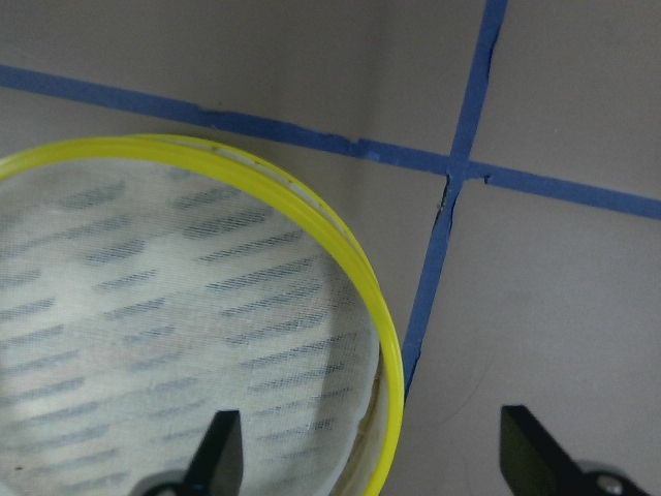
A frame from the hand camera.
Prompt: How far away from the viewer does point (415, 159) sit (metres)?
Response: 0.234m

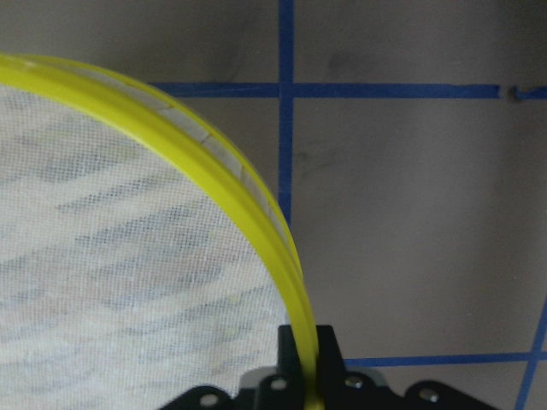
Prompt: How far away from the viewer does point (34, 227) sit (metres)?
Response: 0.151m

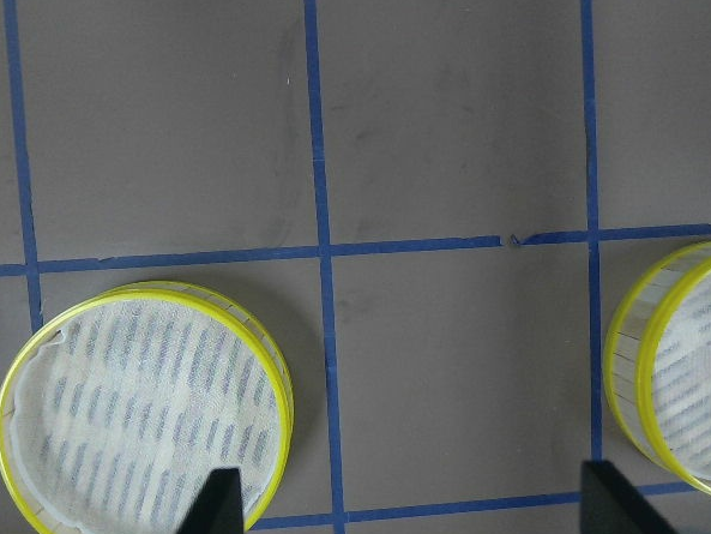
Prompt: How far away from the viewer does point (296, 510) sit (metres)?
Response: 0.494m

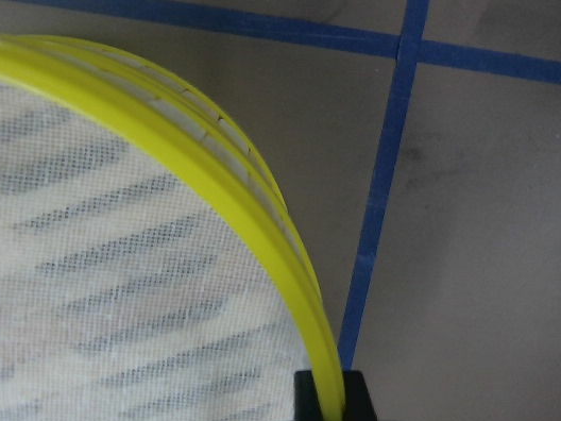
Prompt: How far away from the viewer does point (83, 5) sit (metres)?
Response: 0.213m

